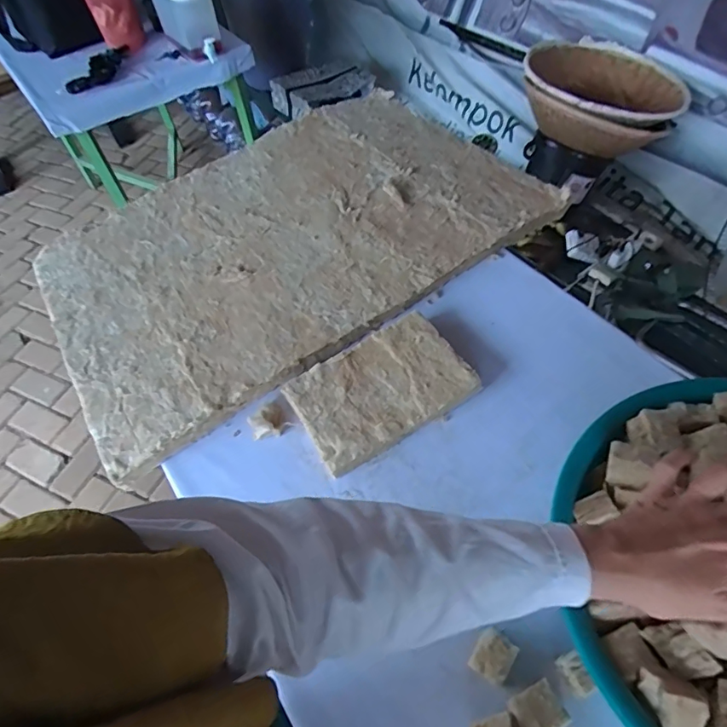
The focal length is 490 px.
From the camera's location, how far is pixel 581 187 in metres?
1.40

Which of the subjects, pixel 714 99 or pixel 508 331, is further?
pixel 714 99

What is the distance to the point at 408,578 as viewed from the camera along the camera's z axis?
30.5cm

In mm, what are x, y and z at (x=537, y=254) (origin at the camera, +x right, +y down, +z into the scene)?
(480, -301, 1359)

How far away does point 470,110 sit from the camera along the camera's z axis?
1.90m

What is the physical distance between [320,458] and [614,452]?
1.068ft

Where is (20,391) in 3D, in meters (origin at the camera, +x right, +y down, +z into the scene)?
(-1.114, 0.091, 1.610)

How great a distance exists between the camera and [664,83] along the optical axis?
1.35 meters

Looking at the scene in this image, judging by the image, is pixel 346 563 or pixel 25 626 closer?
pixel 25 626

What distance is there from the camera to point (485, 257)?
2.562ft

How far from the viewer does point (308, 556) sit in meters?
0.30

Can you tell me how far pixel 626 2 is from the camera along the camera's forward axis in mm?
1398

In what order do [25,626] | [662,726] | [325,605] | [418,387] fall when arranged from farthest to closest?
1. [418,387]
2. [662,726]
3. [325,605]
4. [25,626]

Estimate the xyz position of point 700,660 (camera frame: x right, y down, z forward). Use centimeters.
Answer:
(24.5, 21.6, 35.7)

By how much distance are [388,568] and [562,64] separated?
160.3 centimetres

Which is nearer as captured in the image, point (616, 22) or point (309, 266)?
point (309, 266)

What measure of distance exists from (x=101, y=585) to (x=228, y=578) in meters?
0.07

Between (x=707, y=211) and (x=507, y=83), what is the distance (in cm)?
87.0

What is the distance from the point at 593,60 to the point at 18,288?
2104 millimetres

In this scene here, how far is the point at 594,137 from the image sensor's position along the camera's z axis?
4.272 feet

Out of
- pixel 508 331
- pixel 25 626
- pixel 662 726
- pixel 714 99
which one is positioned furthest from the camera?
pixel 714 99

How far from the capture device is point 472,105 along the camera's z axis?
1.89 metres

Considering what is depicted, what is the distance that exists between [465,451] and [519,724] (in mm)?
273
